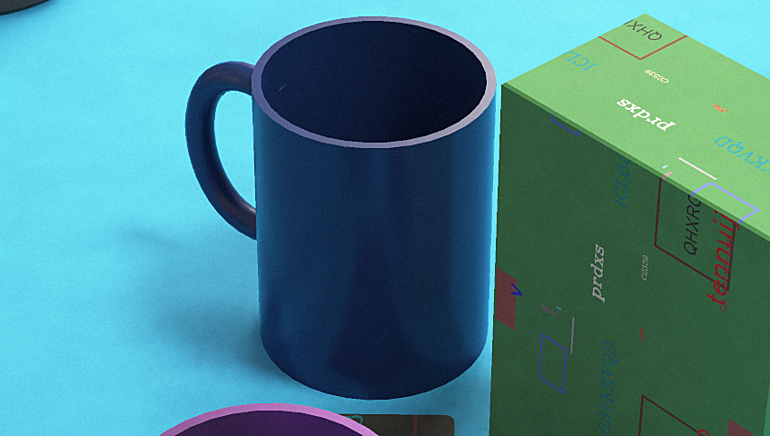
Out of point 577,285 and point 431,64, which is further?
point 431,64

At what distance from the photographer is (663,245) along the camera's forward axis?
64.5 cm

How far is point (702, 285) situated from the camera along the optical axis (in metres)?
0.64

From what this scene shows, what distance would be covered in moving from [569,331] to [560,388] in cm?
2.3

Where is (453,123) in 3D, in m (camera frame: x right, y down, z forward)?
(0.023, -0.031, 0.800)

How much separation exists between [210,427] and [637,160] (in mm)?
132

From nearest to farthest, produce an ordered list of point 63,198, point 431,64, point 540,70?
point 540,70 < point 431,64 < point 63,198

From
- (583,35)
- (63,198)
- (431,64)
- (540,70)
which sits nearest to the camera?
(540,70)

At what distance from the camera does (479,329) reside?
0.80m

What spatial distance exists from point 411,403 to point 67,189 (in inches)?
6.79

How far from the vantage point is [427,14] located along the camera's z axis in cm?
98.5

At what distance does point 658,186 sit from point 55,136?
0.34 m

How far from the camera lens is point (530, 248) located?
2.268 ft

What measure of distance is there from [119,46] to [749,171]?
15.28 inches

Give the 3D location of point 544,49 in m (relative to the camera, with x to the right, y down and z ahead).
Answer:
(0.063, -0.067, 0.963)

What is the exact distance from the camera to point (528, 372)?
0.72 m

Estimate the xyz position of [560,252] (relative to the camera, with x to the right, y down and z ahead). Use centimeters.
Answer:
(4.9, 1.0, 68.1)

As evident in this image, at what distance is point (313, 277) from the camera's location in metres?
0.77

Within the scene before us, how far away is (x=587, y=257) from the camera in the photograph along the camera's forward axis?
0.67 metres

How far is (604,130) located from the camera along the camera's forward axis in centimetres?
65.2

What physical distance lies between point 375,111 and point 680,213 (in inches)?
7.75

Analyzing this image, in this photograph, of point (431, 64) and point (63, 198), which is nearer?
point (431, 64)

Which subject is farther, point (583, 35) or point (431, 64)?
point (583, 35)
